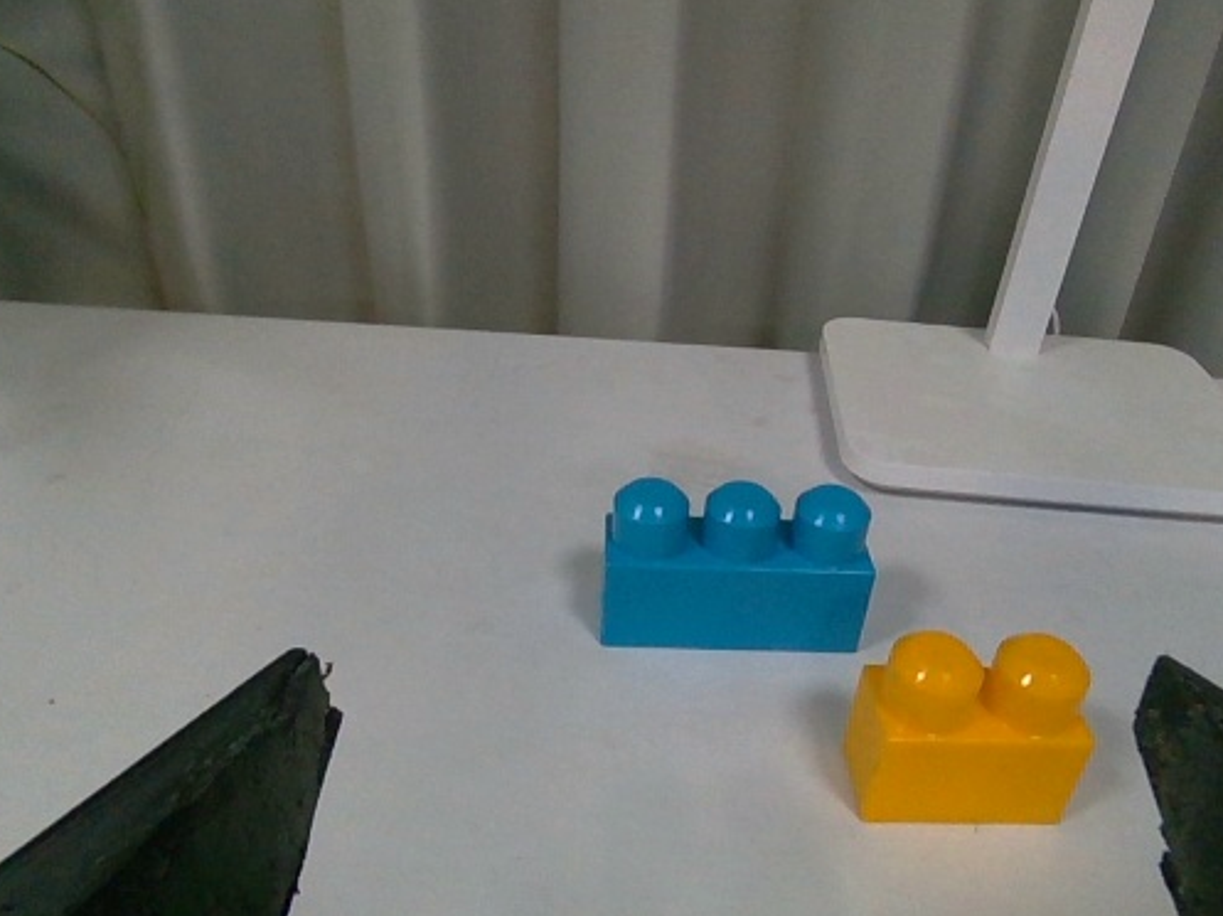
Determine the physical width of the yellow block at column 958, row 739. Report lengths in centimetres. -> It's about 7.0cm across.
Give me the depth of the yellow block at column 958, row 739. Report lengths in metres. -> I'd say 0.283m.
